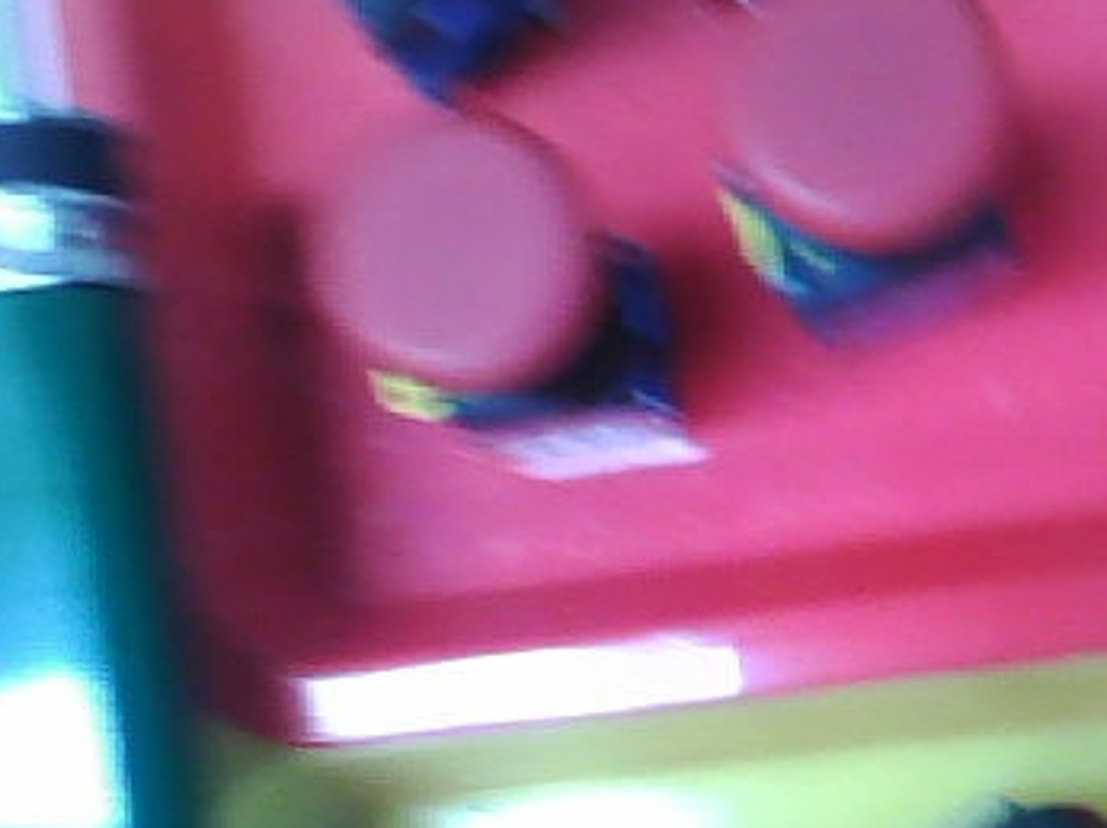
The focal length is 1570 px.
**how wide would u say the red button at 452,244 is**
39 mm

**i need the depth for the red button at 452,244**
214 mm

